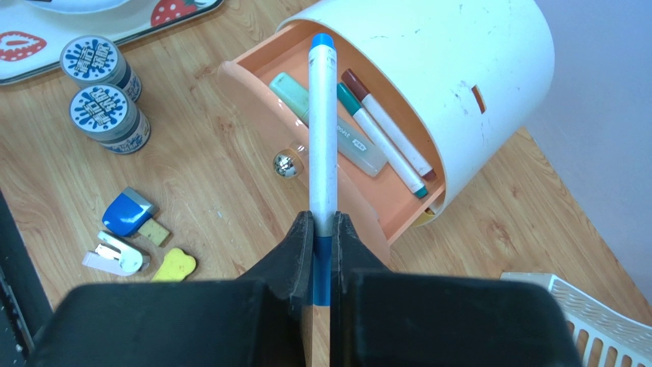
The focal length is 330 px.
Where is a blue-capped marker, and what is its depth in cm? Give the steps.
Pixel: (322, 55)
Endpoints: (309, 169), (336, 169)
Size in the image = 336 - 309 = 27 px
Actual size ~ 1.2 cm
Distance = focal length * actual size / size in the image = 330 * 1.2 / 27 = 14.7 cm
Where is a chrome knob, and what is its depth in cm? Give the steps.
Pixel: (288, 166)
Endpoints: (279, 152), (295, 176)
Size in the image = sqrt((295 - 279)**2 + (176 - 152)**2) = 29 px
Actual size ~ 2.1 cm
Distance = focal length * actual size / size in the image = 330 * 2.1 / 29 = 23.9 cm
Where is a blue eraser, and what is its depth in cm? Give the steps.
Pixel: (130, 212)
Endpoints: (112, 231), (143, 197)
Size in the image = sqrt((143 - 112)**2 + (231 - 197)**2) = 46 px
Actual size ~ 5.2 cm
Distance = focal length * actual size / size in the image = 330 * 5.2 / 46 = 37.3 cm
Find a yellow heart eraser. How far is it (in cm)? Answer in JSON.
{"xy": [180, 263], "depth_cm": 39.1}
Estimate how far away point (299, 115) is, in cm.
27.1
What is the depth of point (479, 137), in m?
0.253
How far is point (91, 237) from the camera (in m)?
0.398
